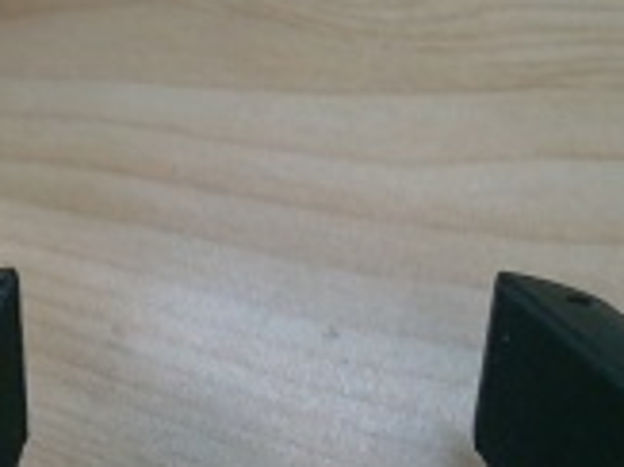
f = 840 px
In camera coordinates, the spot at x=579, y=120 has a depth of 5.9 inches.
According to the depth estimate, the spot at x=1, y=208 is 5.6 inches from the camera.
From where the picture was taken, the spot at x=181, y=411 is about 4.7 inches away.
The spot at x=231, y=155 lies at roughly 5.8 inches from the camera.
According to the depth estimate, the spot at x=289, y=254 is 5.4 inches from the camera.
